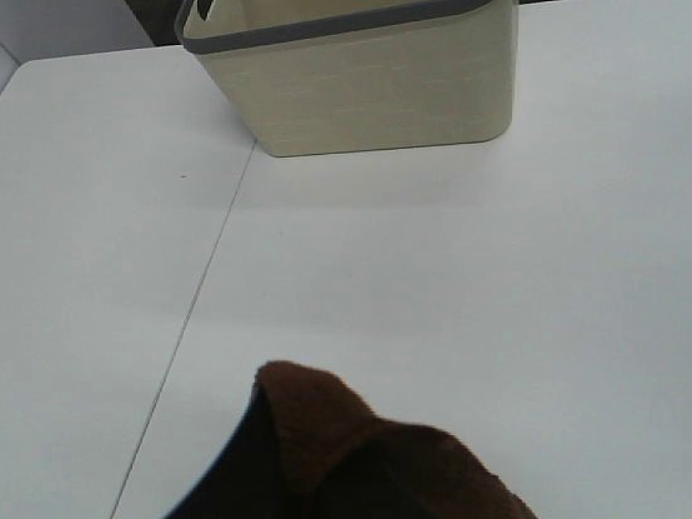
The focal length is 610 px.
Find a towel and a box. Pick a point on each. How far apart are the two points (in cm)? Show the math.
Towel: pixel (392, 504), depth ≈ 7.6 cm
Box: pixel (367, 80), depth ≈ 65.6 cm
Offset in the image plane ≈ 23.5 cm
Depth offset = 65.6 - 7.6 = 58.0 cm
Straight-line distance = sqrt(offset in the image plane^2 + depth offset^2) = sqrt(23.5^2 + 58.0^2) = 62.6 cm
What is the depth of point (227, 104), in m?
0.912
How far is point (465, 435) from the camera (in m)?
0.554
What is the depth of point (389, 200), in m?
0.716
